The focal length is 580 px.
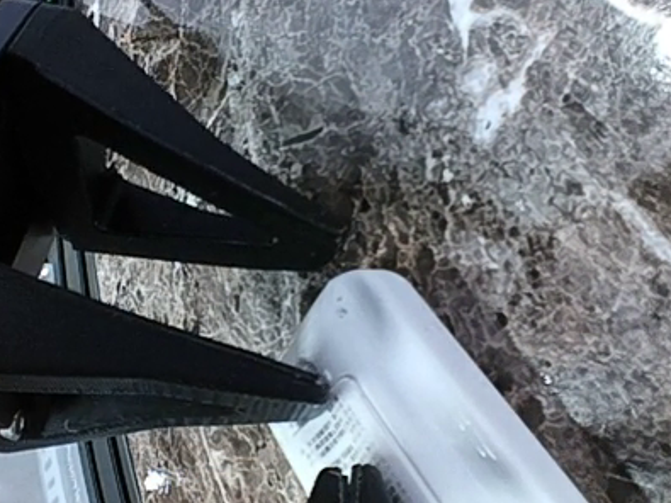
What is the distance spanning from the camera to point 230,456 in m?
0.17

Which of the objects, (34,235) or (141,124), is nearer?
(141,124)

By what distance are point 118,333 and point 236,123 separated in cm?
11.5

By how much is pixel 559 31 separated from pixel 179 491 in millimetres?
184

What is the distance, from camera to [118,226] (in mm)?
136

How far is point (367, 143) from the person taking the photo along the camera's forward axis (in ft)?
0.46

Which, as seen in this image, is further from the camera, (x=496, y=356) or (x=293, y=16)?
(x=293, y=16)

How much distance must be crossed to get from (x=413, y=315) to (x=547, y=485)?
42 mm

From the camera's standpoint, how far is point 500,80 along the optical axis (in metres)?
0.11

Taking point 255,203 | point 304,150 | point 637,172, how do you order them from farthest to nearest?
point 304,150, point 255,203, point 637,172

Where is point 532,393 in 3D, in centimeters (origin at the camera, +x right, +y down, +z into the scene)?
(3.7, 2.7, 10.3)

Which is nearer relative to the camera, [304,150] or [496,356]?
[496,356]

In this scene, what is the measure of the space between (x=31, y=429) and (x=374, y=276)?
79 millimetres

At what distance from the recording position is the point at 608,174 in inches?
3.78

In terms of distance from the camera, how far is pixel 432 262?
4.87 inches

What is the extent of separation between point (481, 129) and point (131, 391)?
85 mm

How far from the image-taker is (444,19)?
0.13 meters

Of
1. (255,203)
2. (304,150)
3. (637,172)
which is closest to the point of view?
(637,172)

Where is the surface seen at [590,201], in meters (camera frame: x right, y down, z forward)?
(0.046, -0.008, 0.099)

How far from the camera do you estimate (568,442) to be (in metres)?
0.10

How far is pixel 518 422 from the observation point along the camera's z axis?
9.9 cm

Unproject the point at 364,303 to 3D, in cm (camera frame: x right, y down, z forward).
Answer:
(0.6, 1.0, 11.5)
